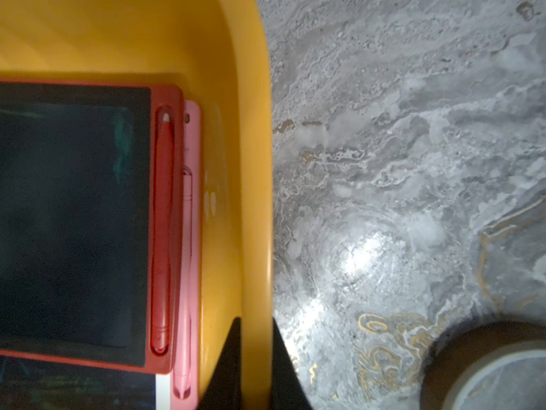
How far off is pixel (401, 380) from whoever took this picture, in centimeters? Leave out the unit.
13.7
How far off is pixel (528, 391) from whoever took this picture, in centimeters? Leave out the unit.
13.7
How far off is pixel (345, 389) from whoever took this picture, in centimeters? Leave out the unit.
13.7
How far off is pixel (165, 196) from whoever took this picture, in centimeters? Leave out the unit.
11.5
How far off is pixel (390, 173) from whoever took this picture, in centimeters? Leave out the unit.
12.7
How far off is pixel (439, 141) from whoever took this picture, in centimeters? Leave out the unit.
12.6
